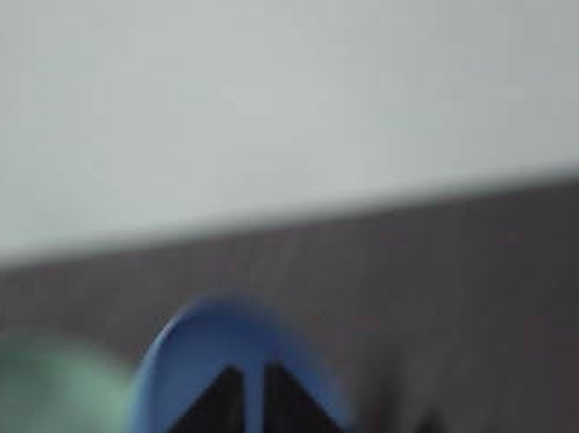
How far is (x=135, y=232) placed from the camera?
95.1 cm

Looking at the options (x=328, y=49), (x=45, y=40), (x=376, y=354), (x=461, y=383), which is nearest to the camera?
(x=461, y=383)

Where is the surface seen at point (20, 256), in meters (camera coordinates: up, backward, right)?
(-0.050, -1.005, -0.337)

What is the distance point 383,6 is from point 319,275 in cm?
25.9

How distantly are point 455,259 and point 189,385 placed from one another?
0.356 metres

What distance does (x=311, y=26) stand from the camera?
2.537 ft

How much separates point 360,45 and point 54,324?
421mm

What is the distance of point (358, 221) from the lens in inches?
32.89

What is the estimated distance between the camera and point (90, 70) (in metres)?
0.854

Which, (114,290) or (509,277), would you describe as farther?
(114,290)

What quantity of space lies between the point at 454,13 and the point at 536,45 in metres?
0.079

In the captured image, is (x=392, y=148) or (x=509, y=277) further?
(x=392, y=148)

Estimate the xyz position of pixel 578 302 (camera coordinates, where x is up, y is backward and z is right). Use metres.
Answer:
(-0.066, -0.639, 0.221)

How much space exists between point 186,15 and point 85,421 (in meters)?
0.424

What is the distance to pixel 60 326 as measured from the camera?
83.1 centimetres

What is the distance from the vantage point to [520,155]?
31.42 inches

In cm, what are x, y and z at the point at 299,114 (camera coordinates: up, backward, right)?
(10.5, -82.3, 1.0)

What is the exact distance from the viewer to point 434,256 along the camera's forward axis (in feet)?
2.447

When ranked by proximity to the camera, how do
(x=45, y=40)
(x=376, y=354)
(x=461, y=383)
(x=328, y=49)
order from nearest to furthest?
(x=461, y=383), (x=376, y=354), (x=328, y=49), (x=45, y=40)

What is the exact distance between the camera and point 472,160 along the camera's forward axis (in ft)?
2.660

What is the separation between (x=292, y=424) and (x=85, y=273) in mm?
849

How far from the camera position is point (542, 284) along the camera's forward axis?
66.8 cm

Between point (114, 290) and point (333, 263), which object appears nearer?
point (333, 263)
